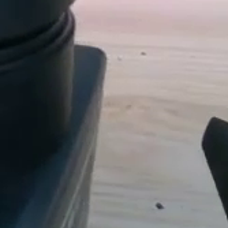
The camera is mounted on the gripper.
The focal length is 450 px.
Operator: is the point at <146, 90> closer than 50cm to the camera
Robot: yes
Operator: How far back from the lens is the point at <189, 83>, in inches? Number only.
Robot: 11.3
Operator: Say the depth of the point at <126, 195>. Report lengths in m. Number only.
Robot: 0.211
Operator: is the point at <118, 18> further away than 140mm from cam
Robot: yes
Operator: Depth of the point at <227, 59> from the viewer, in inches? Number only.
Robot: 12.3
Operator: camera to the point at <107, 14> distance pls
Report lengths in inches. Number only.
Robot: 13.8
